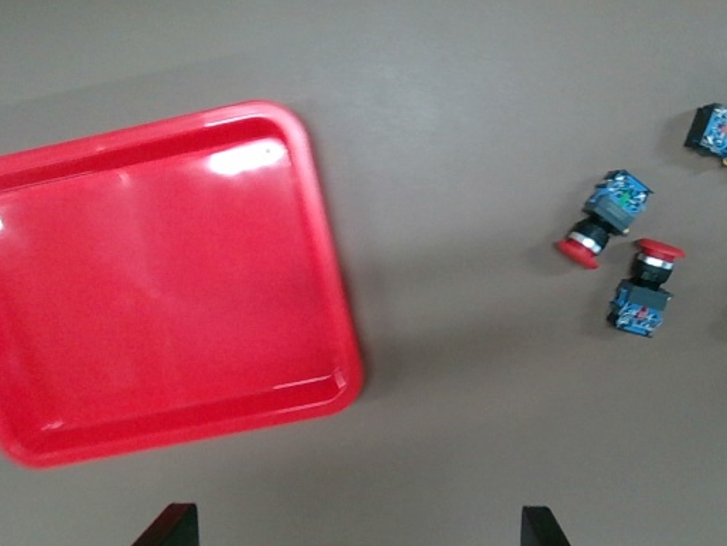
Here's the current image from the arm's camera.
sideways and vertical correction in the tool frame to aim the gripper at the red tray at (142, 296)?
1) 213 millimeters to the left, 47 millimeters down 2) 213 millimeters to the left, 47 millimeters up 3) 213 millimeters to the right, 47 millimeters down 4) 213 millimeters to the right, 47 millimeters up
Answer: 2
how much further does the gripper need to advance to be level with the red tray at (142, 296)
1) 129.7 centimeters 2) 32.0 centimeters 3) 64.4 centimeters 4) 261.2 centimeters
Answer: 2
